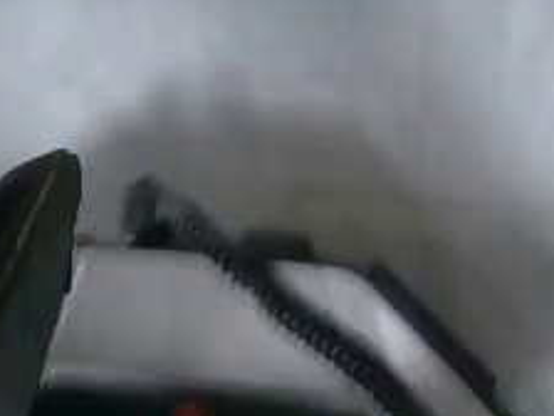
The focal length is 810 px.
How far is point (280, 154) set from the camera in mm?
797

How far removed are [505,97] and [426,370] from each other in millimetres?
310

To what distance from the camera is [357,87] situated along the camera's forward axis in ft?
2.54

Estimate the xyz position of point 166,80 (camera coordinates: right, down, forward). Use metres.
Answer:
(-0.110, -0.130, 0.832)

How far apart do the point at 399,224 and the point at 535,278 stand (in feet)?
0.45

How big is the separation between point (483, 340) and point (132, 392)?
13.34 inches

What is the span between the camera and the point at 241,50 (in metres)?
0.81

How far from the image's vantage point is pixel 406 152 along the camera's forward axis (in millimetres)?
760

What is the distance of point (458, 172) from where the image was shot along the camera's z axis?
747 mm

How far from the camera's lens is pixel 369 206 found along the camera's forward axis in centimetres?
77.2

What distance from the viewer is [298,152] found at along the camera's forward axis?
2.598 feet

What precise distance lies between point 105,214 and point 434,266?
0.34m

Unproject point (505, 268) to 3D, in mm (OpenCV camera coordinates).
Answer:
(214, 56, 738)

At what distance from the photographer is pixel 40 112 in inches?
34.50

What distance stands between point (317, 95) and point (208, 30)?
0.13 m

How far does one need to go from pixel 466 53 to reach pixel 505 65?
0.04 metres

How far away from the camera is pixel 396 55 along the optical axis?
762mm

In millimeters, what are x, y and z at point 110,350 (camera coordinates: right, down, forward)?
(-118, 102, 589)
